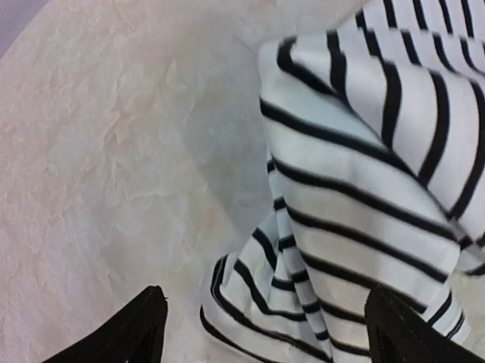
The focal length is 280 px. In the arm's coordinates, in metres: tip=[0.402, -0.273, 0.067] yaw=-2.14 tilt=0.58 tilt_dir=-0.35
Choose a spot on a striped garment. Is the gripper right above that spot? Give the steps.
Striped garment: at (397, 112)
Spot straight below the gripper: (277, 274)
Error right in the picture ≈ 0.047 m
Error up in the picture ≈ 0.069 m
Picture right, in the arm's axes = (cos(yaw), sin(yaw)) = (cos(-2.14), sin(-2.14)) = (-0.539, -0.842)
Picture up, in the arm's axes = (-sin(yaw), cos(yaw)) = (0.842, -0.539)
Move = error right * picture right + error up * picture up = 0.047 * (-0.539, -0.842) + 0.069 * (0.842, -0.539) = (0.033, -0.077) m
New position = tip + move = (0.402, -0.273) + (0.033, -0.077) = (0.435, -0.350) m
Length of the move = sqrt(0.033^2 + (-0.077)^2) = 0.084 m
Lined up (within 0.02 m)? 0.084 >= 0.02, so no
